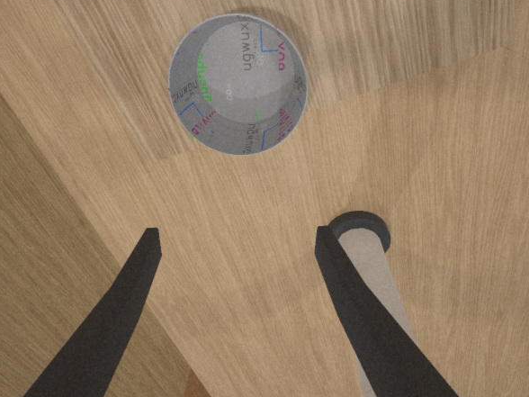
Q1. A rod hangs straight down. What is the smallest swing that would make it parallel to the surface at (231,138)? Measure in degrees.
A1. Approximately 10 degrees.

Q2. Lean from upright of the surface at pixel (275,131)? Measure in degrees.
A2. Approximately 8 degrees.

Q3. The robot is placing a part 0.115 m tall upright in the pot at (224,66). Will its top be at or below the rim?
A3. No.

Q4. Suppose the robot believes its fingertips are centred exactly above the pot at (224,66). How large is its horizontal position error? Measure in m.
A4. Approximately 0.043 m.

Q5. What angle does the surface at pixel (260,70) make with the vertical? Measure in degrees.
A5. Approximately 90 degrees.

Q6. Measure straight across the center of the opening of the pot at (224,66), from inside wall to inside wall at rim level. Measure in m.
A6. Approximately 0.136 m.

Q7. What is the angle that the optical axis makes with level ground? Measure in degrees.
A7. Approximately 54 degrees.

